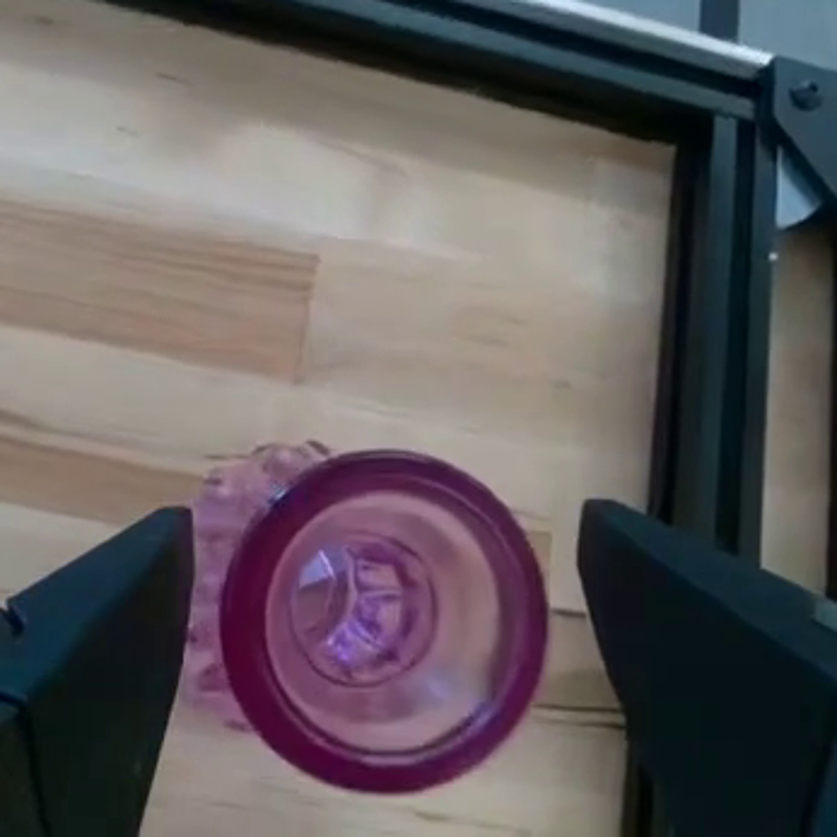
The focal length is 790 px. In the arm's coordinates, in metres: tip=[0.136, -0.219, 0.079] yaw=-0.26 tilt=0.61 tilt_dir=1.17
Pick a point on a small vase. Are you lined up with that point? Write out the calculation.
Small vase: pixel (377, 621)
Going straight down, the gripper lands at: (389, 538)
Error right in the image ~ -0.004 m
Error up in the image ~ -0.010 m
Image right, in the arm's axes = (cos(yaw), sin(yaw)) = (cos(-0.26), sin(-0.26)) = (0.966, -0.257)
Image up, in the arm's axes = (-sin(yaw), cos(yaw)) = (0.257, 0.966)
Move = error right * image right + error up * image up = -0.004 * (0.966, -0.257) + (-0.010) * (0.257, 0.966) = (-0.006, -0.009) m
Goal = tip + move = (0.136, -0.219) + (-0.006, -0.009) = (0.130, -0.228) m
Distance to move = sqrt((-0.006)**2 + (-0.009)**2) = 0.011 m
Lined up (within 0.02 m)? 0.011 < 0.02, so yes
